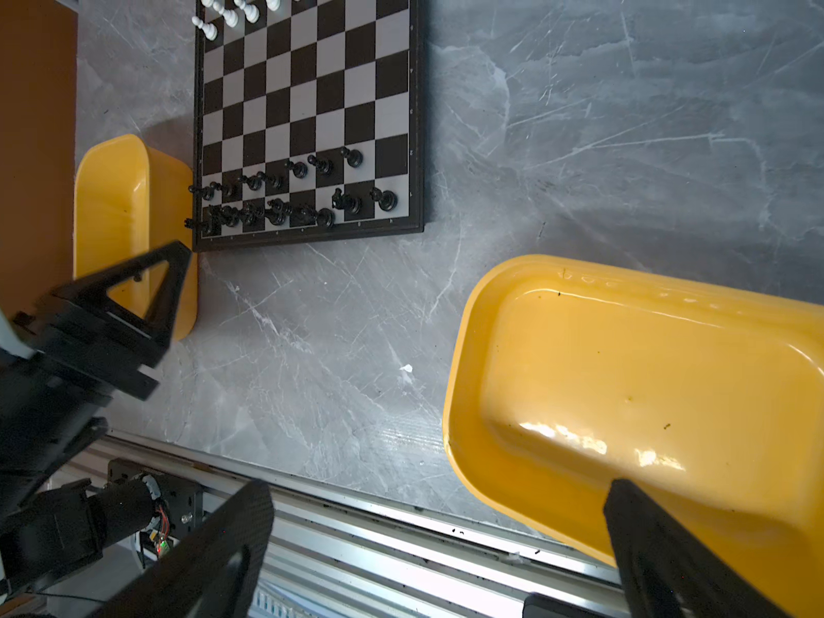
If I push the yellow tray located at (763, 406) from its right side, will it move away from the centre or toward the centre of the photo?
=> toward the centre
Left or right: which direction should I push the yellow tray located at (763, 406) to widen its gap from the photo's centre line?
=> right
Someone who gets it right says the black chessman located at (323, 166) is on which side of the gripper in the camera view, right or left?
=> left
Is nudging the black chessman to the left in the camera frame the way to close the gap between it and the gripper?
=> no
